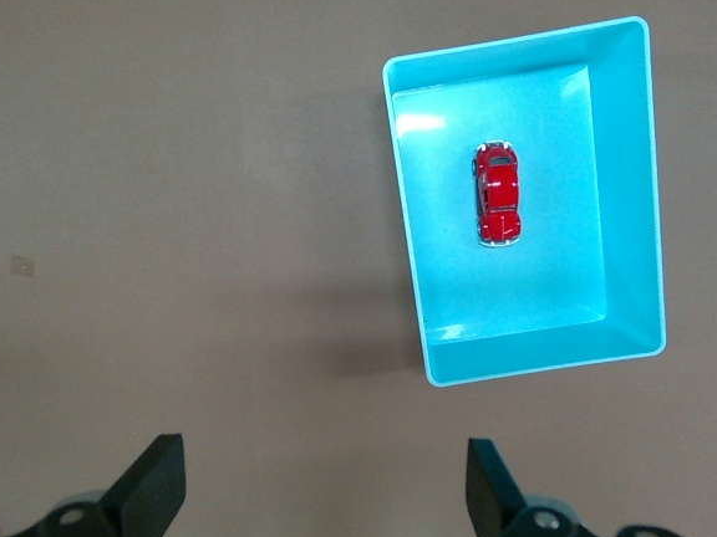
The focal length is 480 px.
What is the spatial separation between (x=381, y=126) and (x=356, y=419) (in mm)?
352

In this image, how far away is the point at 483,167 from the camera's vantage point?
51.8 cm

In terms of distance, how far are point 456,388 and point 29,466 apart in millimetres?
555

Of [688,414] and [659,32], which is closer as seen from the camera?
[659,32]

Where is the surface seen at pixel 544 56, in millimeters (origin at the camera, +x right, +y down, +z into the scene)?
(191, -218, 493)

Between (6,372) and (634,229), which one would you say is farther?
(6,372)

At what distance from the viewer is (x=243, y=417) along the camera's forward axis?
59.6 cm

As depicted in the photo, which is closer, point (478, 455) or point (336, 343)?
point (478, 455)

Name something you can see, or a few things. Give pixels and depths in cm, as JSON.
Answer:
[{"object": "box", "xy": [626, 185], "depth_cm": 49.5}, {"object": "toy", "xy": [497, 194], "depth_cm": 51.5}]

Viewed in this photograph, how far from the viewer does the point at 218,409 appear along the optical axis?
59.6 centimetres

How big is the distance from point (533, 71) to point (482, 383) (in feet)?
1.19

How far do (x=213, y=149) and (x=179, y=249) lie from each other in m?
0.12

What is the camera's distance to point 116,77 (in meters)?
0.54

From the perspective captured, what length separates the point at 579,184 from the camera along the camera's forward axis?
547 millimetres

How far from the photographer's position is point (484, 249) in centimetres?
56.0

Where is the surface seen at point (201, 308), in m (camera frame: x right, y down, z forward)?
(-0.189, 0.049, 0.578)

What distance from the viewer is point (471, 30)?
0.53m

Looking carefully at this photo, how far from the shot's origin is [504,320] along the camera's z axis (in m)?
0.57
